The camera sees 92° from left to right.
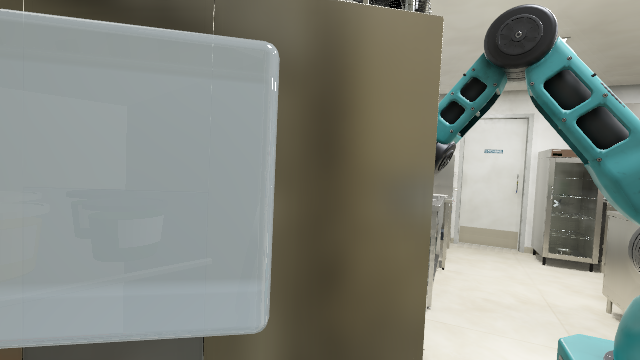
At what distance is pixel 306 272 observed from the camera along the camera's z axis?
305 millimetres

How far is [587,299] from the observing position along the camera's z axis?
9.987 ft

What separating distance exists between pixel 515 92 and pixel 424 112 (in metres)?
5.487

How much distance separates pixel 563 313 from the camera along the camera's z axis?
2.704m

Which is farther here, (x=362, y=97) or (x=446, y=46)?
(x=446, y=46)

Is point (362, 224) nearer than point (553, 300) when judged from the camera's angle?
Yes

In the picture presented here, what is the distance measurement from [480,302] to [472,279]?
651 millimetres

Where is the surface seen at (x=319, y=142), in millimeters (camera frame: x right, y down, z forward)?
(0, -36, 300)

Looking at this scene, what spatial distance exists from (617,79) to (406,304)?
5.495 m

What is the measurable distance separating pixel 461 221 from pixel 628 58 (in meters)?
2.888

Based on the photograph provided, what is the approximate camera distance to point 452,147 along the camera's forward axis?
1.890 ft

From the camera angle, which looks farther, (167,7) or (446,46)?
(446,46)

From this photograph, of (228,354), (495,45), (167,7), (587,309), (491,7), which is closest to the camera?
(167,7)

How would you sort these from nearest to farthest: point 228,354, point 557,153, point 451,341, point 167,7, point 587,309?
point 167,7 → point 228,354 → point 451,341 → point 587,309 → point 557,153

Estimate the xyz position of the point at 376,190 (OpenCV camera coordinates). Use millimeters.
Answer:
(57, 11, 314)

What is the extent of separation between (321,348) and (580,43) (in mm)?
3997

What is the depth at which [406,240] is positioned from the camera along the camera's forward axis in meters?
0.324

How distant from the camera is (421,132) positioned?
32.1cm

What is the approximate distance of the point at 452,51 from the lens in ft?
11.048

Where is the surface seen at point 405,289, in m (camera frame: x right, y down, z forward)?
(0.090, 0.115, 0.326)

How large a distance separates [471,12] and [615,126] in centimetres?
259.3

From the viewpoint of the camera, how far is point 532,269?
12.932 ft

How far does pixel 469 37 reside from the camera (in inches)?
118.16
